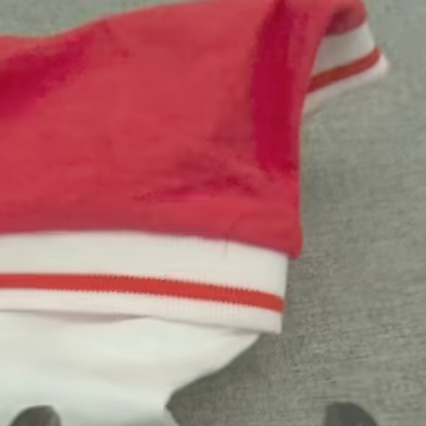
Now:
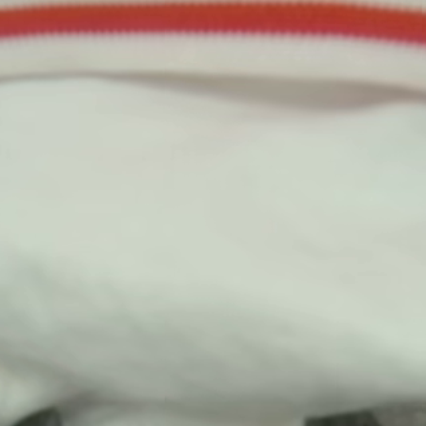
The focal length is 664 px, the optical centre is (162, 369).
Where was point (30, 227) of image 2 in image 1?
out of view
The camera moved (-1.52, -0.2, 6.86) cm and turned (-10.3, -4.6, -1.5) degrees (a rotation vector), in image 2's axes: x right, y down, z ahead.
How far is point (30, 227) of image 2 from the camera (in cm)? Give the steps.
Match in image 1: out of view, so can't triangulate
Estimated depth: about 7.8 cm
